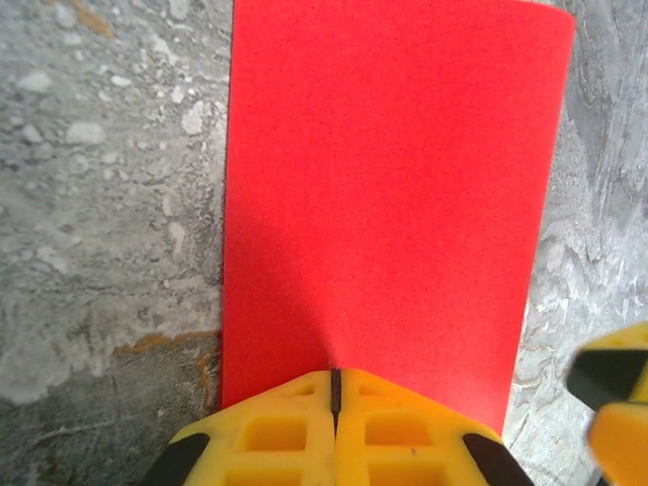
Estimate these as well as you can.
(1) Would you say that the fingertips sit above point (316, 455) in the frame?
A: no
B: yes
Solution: B
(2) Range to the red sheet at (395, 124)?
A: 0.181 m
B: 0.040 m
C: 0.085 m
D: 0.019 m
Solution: C
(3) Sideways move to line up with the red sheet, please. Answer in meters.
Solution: Right by 0.013 m.
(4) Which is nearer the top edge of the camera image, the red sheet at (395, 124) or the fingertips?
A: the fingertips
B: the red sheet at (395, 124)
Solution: B
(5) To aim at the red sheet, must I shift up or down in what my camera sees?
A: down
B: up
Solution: B
